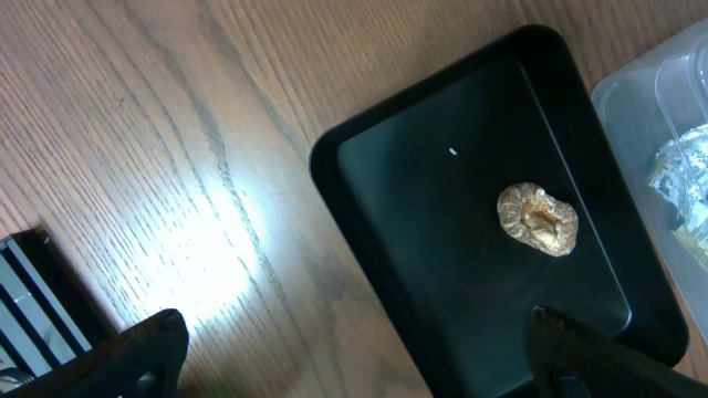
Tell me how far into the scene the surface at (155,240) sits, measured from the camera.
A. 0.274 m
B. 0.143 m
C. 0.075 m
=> A
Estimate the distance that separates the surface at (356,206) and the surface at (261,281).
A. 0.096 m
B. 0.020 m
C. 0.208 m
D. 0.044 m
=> A
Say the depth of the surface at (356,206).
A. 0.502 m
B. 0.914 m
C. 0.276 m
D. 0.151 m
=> C
